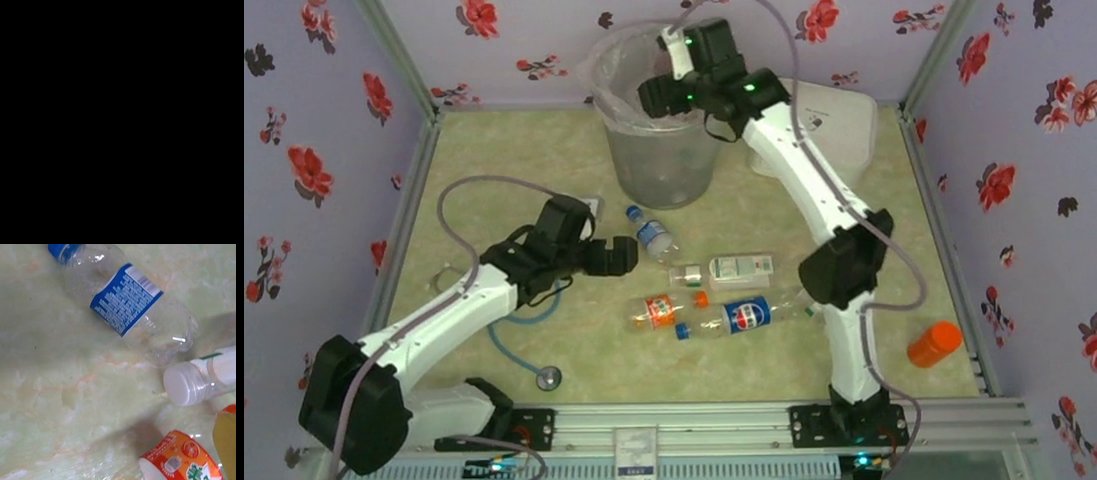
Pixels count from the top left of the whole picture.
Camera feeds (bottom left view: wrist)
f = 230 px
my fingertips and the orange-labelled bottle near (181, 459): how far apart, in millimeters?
129
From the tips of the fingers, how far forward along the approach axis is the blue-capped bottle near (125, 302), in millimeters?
112
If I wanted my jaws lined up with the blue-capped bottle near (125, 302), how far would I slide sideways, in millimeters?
right 21
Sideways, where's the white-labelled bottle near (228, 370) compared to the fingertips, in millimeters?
right 126
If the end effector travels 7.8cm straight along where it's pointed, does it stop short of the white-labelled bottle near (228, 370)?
yes
